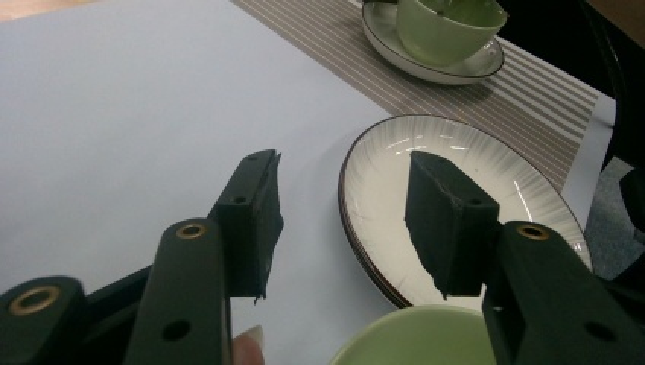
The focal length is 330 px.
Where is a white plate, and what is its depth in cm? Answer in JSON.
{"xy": [466, 72], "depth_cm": 38.3}
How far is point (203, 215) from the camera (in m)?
0.223
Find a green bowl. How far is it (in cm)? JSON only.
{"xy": [428, 335], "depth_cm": 13.4}
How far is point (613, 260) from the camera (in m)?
1.165
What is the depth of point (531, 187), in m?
0.266
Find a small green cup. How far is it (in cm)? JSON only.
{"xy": [446, 28], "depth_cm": 32.9}
